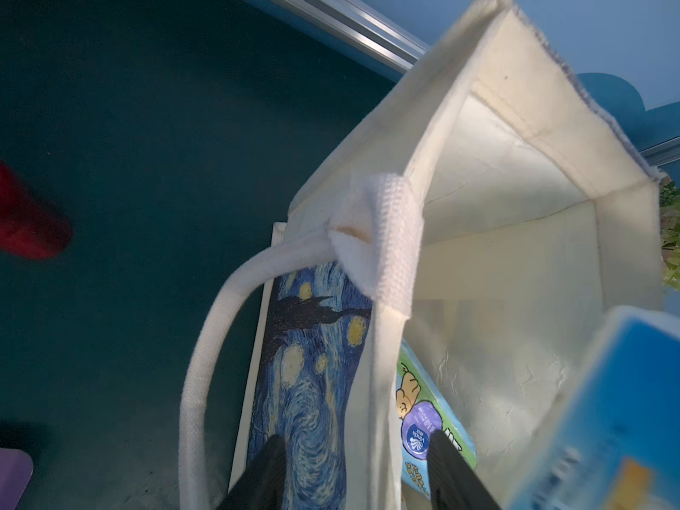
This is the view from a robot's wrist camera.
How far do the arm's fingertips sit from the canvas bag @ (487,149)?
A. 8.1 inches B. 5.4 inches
B

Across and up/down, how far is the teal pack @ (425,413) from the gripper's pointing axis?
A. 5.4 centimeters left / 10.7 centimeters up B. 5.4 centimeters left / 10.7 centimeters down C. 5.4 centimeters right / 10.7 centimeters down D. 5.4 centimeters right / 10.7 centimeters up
C

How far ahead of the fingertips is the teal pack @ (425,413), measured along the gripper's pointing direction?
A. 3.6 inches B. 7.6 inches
A

